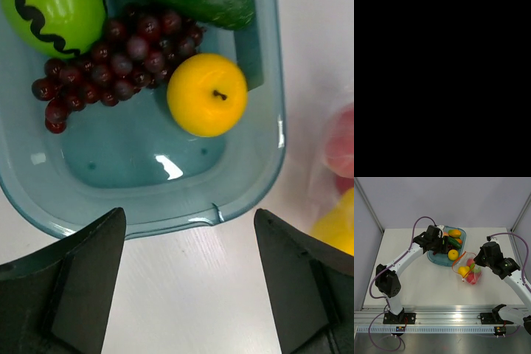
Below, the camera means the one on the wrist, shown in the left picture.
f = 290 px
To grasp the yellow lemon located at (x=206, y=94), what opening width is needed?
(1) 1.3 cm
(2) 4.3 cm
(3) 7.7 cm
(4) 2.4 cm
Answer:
3
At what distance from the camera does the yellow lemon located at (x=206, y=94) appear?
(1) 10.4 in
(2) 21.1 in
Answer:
1
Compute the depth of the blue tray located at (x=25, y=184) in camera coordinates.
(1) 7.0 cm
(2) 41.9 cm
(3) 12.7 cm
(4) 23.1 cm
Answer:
4
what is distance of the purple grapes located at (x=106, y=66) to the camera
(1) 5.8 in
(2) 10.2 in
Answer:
2
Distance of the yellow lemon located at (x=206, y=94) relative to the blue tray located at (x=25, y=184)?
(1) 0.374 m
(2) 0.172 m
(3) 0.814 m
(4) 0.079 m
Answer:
2
